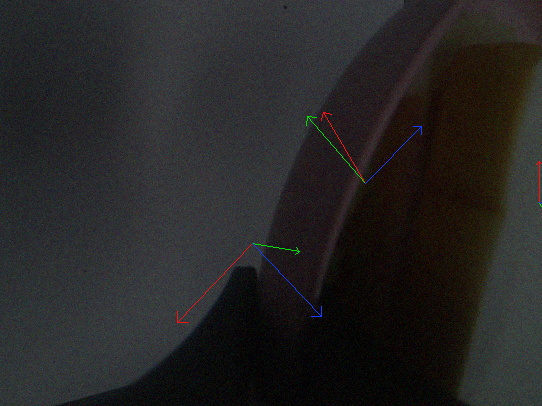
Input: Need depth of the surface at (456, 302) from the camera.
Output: I'd say 4.0 inches.
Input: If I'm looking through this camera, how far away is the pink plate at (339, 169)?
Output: Approximately 3.2 inches.
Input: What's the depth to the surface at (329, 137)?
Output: I'd estimate 3.5 inches.
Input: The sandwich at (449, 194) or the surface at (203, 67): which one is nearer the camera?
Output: The nearer one is the sandwich at (449, 194).
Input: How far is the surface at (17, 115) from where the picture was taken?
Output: Looks like 7.3 inches.
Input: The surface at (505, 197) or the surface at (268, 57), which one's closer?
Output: It's the surface at (505, 197).
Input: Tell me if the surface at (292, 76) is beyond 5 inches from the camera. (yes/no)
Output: yes
